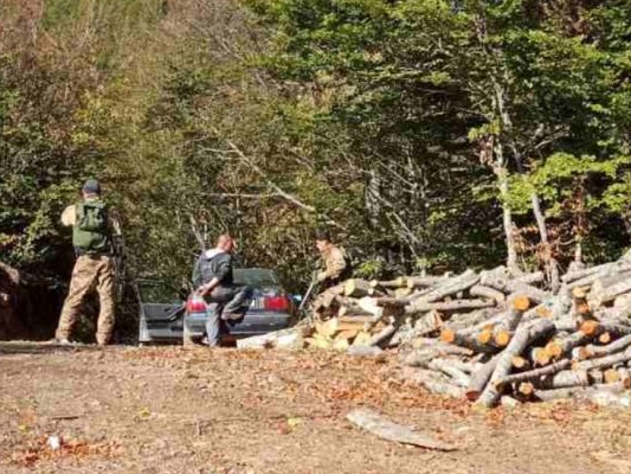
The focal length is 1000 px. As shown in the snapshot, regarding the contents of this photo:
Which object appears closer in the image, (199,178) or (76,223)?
(76,223)

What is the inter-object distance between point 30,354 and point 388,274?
1411 cm

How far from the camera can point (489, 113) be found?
17.9m

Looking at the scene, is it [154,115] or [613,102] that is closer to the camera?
[613,102]

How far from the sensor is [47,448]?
253 inches

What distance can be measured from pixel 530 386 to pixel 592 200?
9.10m

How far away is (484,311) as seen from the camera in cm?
1098

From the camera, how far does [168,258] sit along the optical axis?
31851 mm

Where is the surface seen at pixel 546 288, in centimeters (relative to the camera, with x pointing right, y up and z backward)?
(310, -69, -1354)

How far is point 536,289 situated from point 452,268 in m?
9.47

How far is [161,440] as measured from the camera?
669 centimetres

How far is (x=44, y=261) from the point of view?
2380 centimetres

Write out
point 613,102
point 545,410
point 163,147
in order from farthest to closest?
point 163,147 → point 613,102 → point 545,410

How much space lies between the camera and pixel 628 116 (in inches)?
642

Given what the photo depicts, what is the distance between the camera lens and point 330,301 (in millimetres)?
13034

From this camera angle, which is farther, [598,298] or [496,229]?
[496,229]

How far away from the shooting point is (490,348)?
9.05m

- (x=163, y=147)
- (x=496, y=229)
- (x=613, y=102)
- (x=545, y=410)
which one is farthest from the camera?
(x=163, y=147)

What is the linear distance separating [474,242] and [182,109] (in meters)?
11.7

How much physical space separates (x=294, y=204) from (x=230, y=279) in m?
15.1

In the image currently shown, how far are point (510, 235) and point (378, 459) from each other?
11.3 m

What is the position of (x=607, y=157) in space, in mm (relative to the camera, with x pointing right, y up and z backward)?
(5035, 1377, -17397)

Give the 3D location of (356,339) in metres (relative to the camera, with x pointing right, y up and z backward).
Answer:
(0.51, -1.25, -12.25)
